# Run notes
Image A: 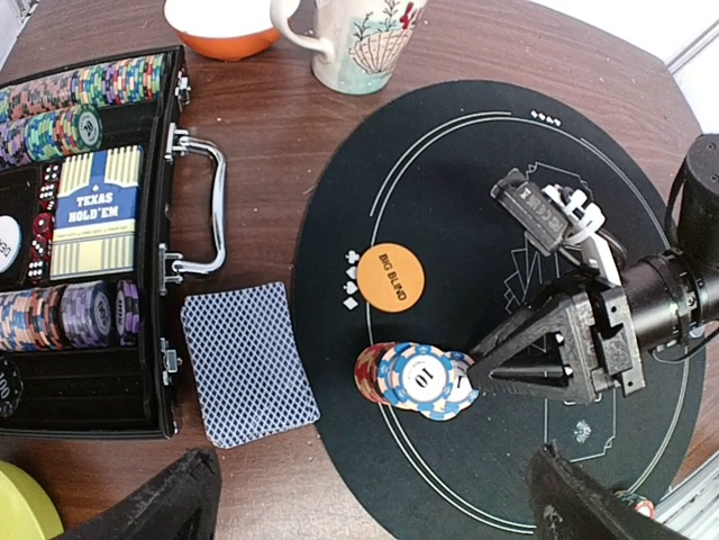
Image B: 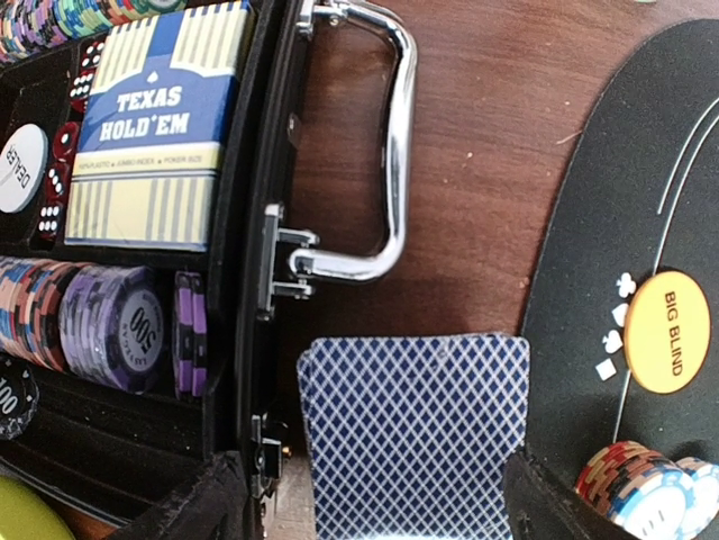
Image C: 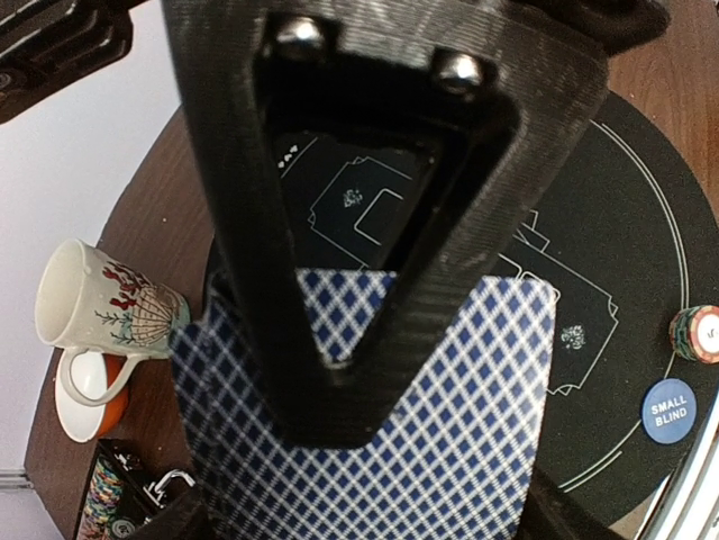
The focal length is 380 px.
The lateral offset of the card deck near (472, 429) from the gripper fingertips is 1.7 centimeters right.
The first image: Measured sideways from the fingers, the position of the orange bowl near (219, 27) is 12.4 centimeters left.
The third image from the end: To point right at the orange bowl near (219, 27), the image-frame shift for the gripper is up.
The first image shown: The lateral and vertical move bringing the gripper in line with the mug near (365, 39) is 0.8 centimeters left and 14.7 centimeters up.
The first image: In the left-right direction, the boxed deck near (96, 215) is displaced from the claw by 18.5 centimeters left.
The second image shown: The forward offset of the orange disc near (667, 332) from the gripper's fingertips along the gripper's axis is 3.6 centimeters.
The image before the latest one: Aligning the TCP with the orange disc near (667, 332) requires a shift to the right.
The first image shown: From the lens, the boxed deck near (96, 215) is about 20.3 centimeters away.
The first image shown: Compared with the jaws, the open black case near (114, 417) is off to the left.
